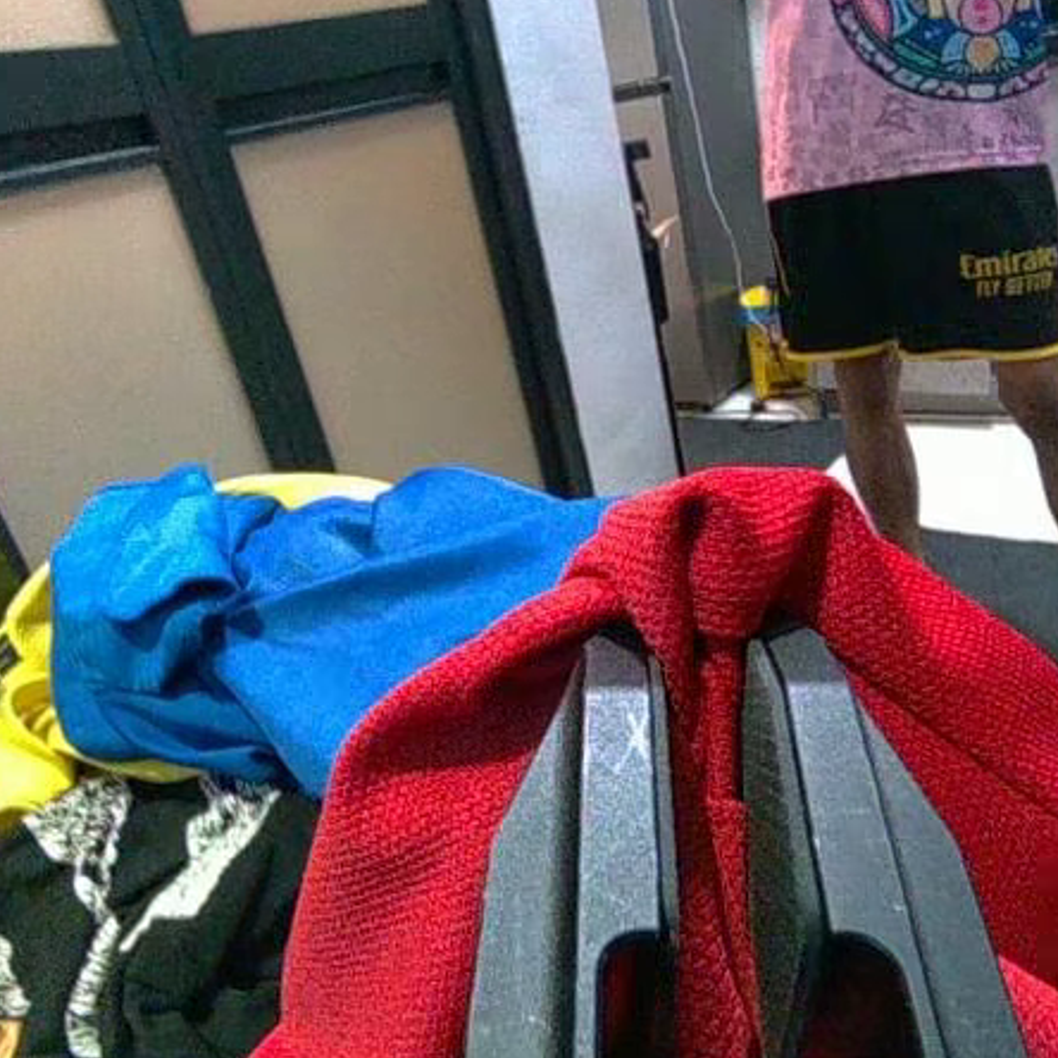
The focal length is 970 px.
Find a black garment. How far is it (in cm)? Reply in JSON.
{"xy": [120, 925], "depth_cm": 30.5}
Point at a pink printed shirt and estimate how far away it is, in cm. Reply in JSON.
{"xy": [904, 63], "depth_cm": 104.2}
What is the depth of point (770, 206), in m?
1.225
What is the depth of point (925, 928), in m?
0.070
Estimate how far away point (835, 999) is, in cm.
7.3
